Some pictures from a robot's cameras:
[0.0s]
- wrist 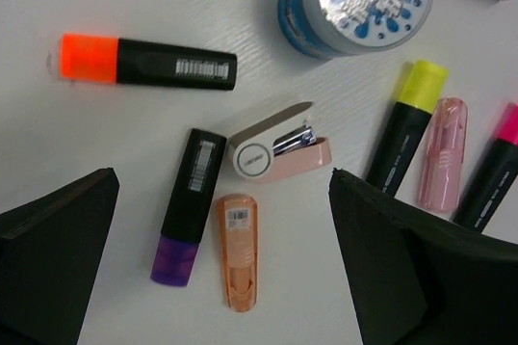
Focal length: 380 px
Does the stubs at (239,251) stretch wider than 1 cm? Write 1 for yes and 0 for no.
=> 1
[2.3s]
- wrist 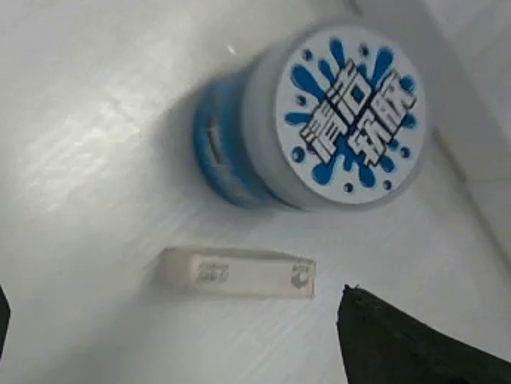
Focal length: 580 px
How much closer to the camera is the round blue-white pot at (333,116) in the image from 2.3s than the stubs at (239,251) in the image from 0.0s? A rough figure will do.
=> 7 cm.
